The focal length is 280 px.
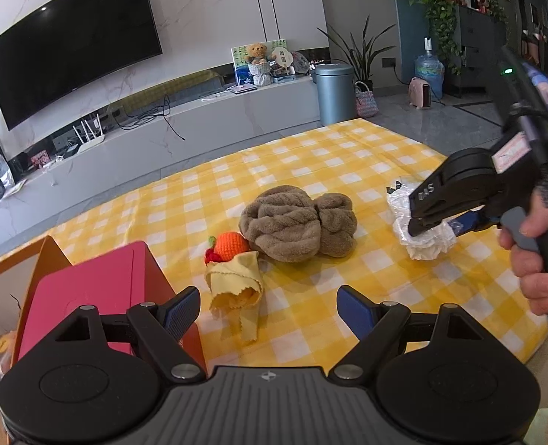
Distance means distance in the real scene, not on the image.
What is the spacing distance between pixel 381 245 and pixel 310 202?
3.55 inches

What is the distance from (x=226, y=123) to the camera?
4.915ft

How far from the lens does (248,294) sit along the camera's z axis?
226 mm

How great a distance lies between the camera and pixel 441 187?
0.15 metres

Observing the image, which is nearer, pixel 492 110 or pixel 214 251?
pixel 214 251

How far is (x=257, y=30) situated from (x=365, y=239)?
66.30 inches

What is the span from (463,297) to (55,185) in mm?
1855

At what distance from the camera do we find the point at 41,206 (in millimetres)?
1296

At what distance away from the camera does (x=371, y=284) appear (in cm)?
24.7

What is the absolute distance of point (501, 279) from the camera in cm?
20.8

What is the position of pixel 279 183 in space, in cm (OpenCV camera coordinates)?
(0.8, -5.7, 40.5)

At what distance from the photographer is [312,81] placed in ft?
4.97

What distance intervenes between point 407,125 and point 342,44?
2.553 feet

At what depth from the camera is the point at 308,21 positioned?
149.0 centimetres

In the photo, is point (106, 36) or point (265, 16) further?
point (265, 16)

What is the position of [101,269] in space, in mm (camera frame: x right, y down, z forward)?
(-115, 31, 159)

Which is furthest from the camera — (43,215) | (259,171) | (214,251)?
(43,215)

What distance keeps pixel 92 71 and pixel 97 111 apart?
0.909ft

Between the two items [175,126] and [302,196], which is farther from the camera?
[175,126]

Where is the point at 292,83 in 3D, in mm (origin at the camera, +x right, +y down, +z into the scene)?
(113, -815, 1488)

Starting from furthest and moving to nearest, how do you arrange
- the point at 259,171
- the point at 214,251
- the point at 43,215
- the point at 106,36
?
the point at 43,215 > the point at 106,36 > the point at 259,171 > the point at 214,251

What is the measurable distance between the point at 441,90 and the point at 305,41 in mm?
1224

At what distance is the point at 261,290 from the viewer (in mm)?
224
